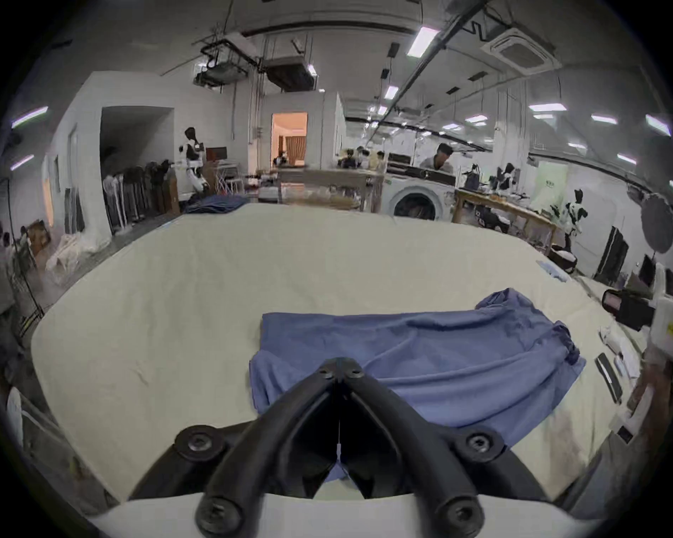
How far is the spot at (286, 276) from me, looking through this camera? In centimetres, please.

Estimated at 41.9 cm.

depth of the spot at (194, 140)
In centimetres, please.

It's about 241.3 cm away.

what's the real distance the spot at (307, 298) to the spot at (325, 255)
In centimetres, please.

Looks like 18.2 cm.

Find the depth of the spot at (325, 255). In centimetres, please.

Its depth is about 52.1 cm.

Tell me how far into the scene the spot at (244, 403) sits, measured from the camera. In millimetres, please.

Maybe 186 mm.

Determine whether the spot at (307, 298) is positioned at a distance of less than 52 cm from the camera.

yes

